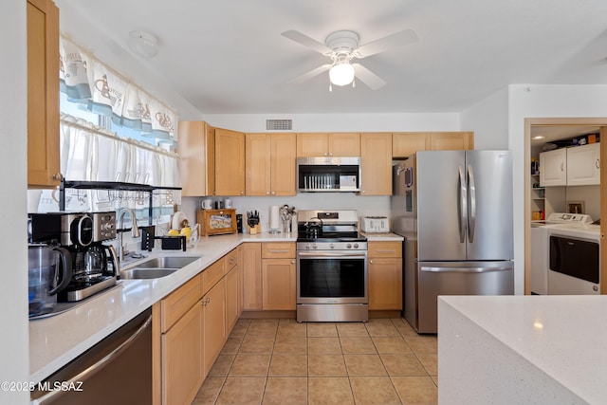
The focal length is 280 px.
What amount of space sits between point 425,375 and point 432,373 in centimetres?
8

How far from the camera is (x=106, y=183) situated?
5.57 ft

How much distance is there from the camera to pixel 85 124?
166cm

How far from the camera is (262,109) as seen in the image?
3533mm

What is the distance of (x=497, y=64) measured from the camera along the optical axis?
241 cm

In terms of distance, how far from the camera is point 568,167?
3986mm

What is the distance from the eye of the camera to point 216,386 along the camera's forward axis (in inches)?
80.0

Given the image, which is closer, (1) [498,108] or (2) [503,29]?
(2) [503,29]

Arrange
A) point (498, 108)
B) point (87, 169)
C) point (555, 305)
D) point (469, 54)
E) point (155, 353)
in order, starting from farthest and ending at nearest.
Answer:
point (498, 108), point (469, 54), point (87, 169), point (155, 353), point (555, 305)

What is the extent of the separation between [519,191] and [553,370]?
279 centimetres

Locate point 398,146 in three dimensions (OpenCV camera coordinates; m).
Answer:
(1.22, -0.71, 3.54)

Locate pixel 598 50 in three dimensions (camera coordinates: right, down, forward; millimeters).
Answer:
(2345, -1205, 2205)

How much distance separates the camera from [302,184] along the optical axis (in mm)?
3488

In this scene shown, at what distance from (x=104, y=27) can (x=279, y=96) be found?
5.28 feet

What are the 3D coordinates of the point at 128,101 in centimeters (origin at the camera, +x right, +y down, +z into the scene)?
(-130, -75, 206)

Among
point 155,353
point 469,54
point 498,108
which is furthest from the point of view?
point 498,108

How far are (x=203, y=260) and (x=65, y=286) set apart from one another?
917 mm

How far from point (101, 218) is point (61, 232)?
183mm

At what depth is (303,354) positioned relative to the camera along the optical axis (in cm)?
245

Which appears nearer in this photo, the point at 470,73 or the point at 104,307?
the point at 104,307

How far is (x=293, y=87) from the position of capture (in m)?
2.84

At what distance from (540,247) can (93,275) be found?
4.81 meters

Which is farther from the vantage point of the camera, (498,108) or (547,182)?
(547,182)
